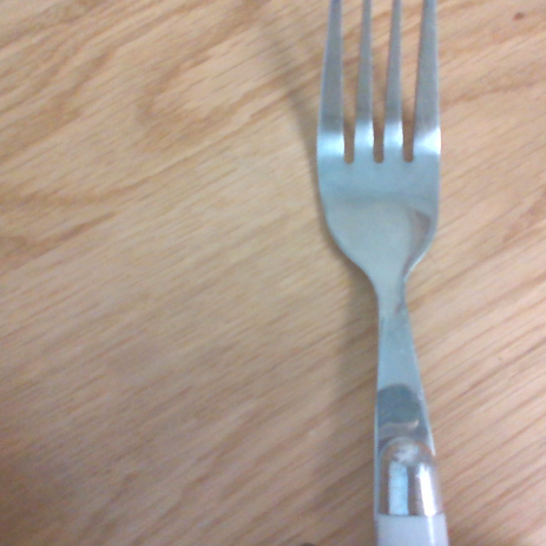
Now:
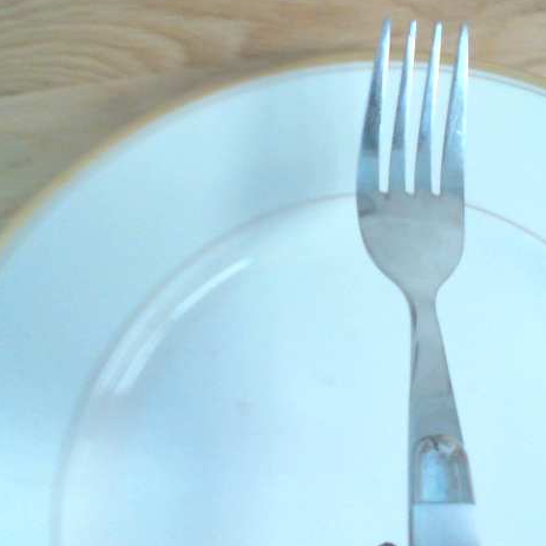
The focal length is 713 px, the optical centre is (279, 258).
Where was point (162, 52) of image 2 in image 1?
out of view
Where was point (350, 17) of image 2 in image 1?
out of view
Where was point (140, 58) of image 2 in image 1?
out of view
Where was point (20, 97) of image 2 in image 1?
out of view
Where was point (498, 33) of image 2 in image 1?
out of view
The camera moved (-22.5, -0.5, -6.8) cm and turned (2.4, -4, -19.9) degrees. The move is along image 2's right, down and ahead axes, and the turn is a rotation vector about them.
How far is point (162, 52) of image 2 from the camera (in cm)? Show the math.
Match in image 1: out of view, so can't triangulate
Depth by eye: about 23.1 cm
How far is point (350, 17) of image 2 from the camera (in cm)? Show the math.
Match in image 1: out of view, so can't triangulate
Depth by eye: about 23.8 cm
